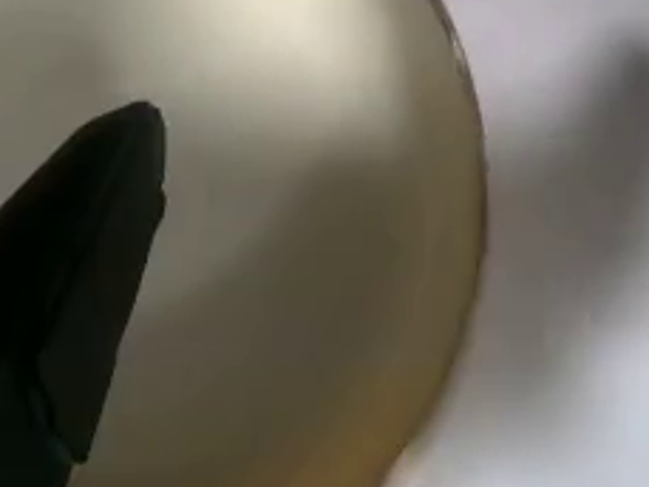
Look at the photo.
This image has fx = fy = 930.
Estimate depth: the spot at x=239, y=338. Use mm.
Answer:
Roughly 171 millimetres from the viewpoint.
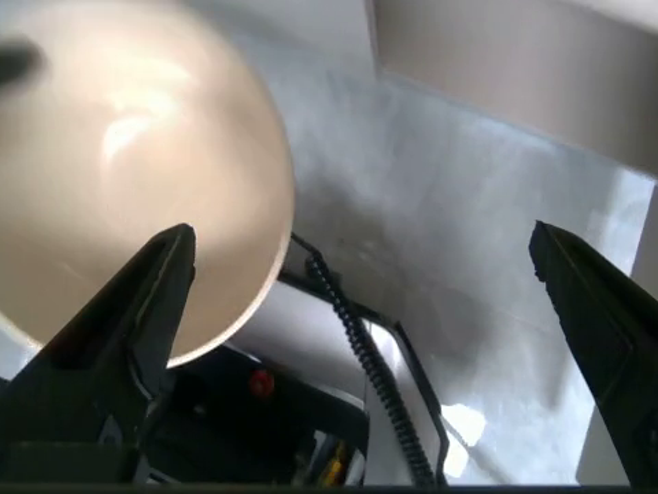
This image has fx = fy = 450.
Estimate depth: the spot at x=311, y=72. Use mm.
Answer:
Roughly 724 millimetres from the viewpoint.
